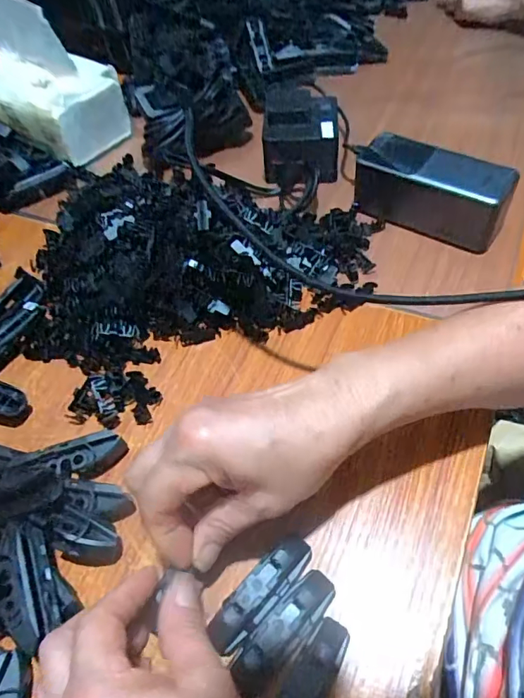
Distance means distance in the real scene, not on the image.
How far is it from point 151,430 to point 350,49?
0.557m

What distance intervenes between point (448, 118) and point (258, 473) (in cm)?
50.9

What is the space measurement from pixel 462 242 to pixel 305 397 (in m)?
0.258

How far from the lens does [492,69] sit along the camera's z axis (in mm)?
636

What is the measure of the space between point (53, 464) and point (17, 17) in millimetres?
435

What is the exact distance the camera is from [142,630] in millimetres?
256

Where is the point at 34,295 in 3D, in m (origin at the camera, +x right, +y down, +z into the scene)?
(-0.187, -0.041, 0.427)

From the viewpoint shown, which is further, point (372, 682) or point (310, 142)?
point (310, 142)

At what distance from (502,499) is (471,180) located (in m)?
0.334

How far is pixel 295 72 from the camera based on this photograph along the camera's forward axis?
637mm

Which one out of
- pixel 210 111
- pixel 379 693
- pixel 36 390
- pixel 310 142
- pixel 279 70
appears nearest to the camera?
pixel 379 693

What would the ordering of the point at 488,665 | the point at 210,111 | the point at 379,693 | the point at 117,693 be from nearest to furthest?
the point at 117,693, the point at 379,693, the point at 488,665, the point at 210,111

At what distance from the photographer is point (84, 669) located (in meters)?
0.192

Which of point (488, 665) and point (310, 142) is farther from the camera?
point (310, 142)

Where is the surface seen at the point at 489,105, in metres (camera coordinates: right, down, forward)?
(0.266, -0.278, 0.578)

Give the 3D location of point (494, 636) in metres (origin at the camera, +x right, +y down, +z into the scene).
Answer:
(0.160, 0.198, 0.297)

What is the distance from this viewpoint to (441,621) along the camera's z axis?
0.246 m

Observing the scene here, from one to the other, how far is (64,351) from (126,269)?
0.269 feet

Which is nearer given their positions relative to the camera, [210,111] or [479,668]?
[479,668]

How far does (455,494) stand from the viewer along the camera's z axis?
28.5 centimetres

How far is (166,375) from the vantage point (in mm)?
371

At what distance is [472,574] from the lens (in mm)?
341

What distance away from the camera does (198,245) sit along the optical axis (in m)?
0.390
